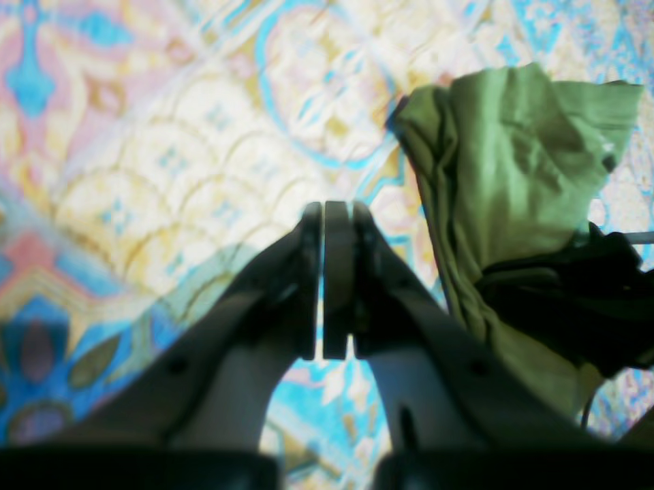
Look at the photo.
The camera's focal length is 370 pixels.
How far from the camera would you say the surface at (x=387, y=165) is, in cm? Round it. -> about 21 cm
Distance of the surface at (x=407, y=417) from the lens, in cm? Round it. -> about 8 cm
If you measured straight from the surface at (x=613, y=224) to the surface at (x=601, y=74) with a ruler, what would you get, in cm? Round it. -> about 18 cm
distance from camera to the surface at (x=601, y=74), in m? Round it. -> about 0.42 m
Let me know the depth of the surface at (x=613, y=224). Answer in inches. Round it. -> about 15 in
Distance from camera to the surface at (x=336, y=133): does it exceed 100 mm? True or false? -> true
